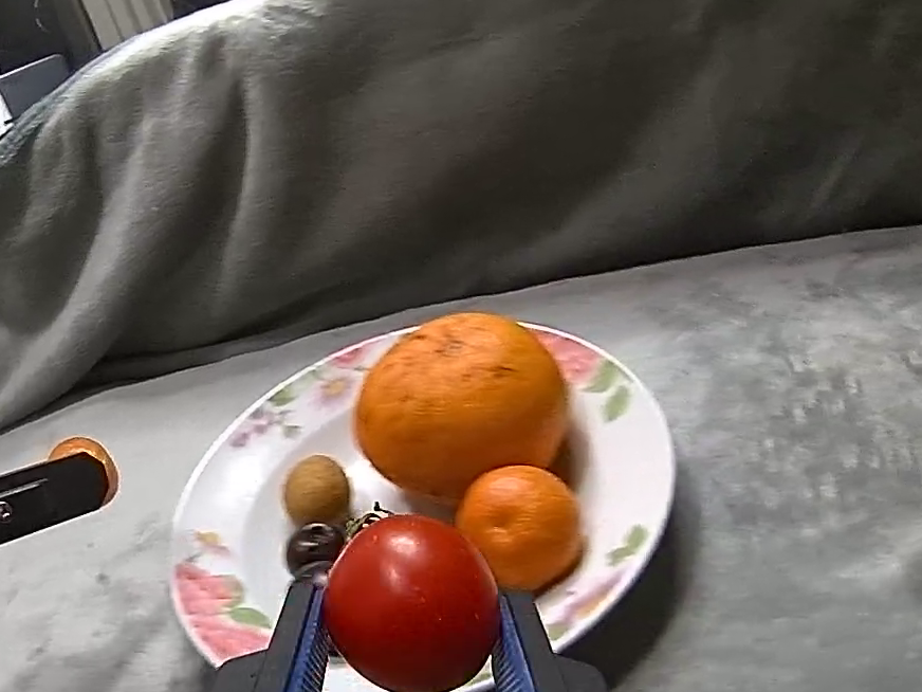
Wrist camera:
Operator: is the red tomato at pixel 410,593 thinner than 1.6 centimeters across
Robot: No
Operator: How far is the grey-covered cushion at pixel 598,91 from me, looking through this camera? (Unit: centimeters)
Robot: 27.7 centimeters
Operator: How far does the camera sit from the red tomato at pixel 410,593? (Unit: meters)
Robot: 0.104 meters
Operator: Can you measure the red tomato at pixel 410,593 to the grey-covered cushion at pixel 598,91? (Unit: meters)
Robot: 0.279 meters
